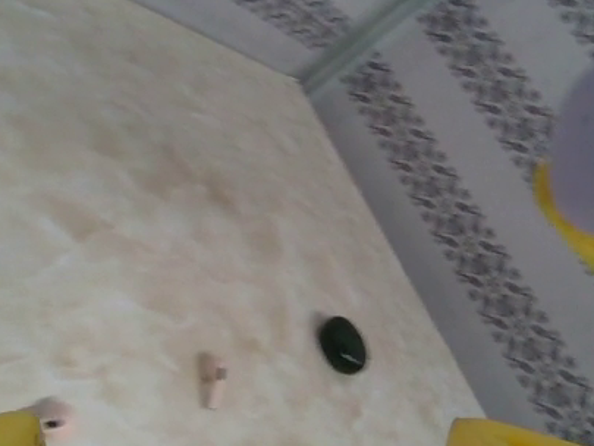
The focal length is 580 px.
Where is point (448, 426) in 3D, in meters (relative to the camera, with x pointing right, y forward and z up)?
(0.149, 0.584, -0.202)

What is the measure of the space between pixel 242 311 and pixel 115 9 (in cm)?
29.3

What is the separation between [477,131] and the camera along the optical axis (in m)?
0.774

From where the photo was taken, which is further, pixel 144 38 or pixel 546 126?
pixel 546 126

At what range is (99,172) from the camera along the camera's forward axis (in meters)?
0.358

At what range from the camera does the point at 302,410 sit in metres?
0.396

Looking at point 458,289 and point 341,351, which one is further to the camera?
point 458,289

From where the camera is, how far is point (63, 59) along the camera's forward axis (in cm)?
39.5

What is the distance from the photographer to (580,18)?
2.369 feet

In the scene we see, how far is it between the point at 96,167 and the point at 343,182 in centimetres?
42.5

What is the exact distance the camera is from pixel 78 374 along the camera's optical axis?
10.37 inches

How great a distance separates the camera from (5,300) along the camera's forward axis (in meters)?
0.253

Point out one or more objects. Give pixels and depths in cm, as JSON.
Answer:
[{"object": "pink earbud", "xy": [53, 418], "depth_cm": 23.1}]

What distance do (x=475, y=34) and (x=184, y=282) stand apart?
0.586m

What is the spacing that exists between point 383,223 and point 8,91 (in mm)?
584

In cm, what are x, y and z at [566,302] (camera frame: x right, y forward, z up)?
(32.0, 71.7, -9.6)

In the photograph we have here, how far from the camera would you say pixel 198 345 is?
34.5 cm

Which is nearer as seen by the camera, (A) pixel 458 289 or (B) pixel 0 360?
(B) pixel 0 360
